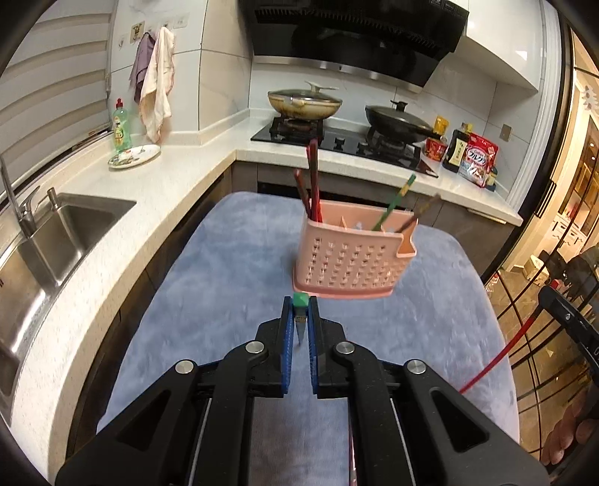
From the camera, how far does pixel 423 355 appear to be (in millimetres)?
309

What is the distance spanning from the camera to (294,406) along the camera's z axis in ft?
0.78

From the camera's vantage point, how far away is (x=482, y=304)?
39.8 cm

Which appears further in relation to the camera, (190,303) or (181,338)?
(190,303)

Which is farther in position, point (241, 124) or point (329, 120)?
point (329, 120)

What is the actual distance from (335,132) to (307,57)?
42.9cm

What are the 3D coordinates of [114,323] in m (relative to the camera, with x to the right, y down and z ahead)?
(-0.291, 0.128, 0.257)

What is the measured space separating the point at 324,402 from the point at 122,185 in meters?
0.66

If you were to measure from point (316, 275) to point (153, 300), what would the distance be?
274 millimetres

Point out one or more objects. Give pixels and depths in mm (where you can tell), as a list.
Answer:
- green chopstick (300, 301)
- blue-grey mat (210, 284): 364 mm
- pink perforated holder (348, 262): 328 mm

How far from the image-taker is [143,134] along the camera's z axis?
0.68 metres

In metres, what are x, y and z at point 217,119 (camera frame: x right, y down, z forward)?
(-0.337, -0.505, 0.800)

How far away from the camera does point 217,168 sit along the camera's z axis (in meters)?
0.60

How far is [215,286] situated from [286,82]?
114.7cm

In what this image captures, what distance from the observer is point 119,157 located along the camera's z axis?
1.930 feet

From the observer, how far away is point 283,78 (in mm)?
1006

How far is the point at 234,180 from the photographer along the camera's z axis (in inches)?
31.51

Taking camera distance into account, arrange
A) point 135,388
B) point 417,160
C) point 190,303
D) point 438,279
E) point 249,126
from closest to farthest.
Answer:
point 135,388, point 190,303, point 438,279, point 417,160, point 249,126
